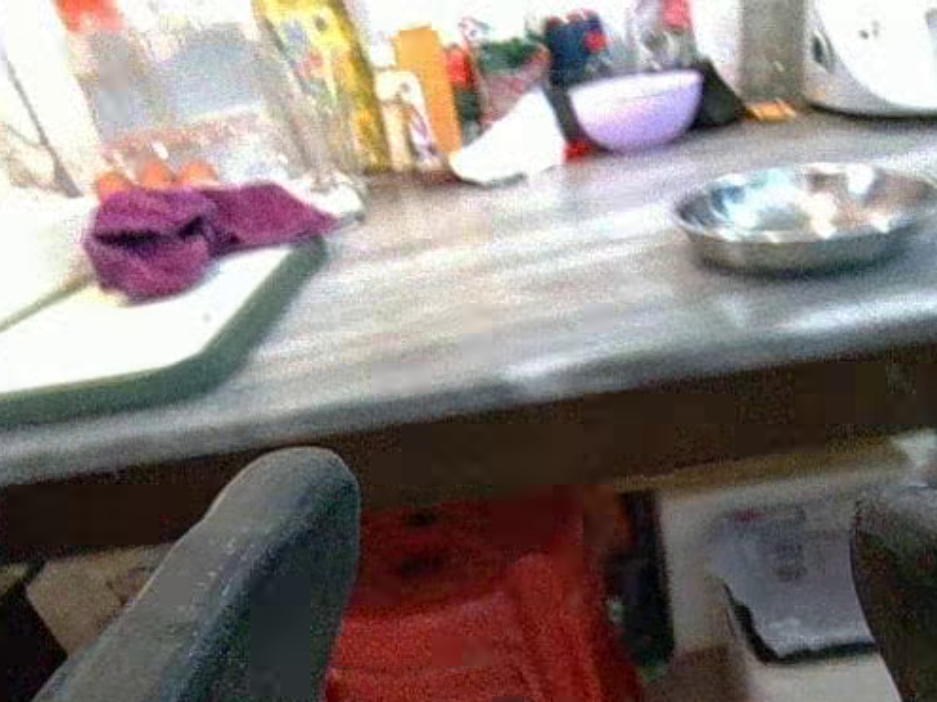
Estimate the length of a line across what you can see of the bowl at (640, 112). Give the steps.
Physical size ≈ 12.7 cm
Edges: (578, 120), (698, 105)
Size in pixels = √((698 - 578)² + (120 - 105)²) = 121 px
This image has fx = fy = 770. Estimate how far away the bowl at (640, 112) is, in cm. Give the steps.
Distance = focal length · physical size / size in pixels = 770 · 12.7 / 121 = 80.8 cm
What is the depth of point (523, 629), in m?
0.652
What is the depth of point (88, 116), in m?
0.910
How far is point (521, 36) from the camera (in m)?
0.816
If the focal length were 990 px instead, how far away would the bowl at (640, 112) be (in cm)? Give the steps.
Distance = focal length · physical size / size in pixels = 990 · 12.7 / 121 = 103.9 cm
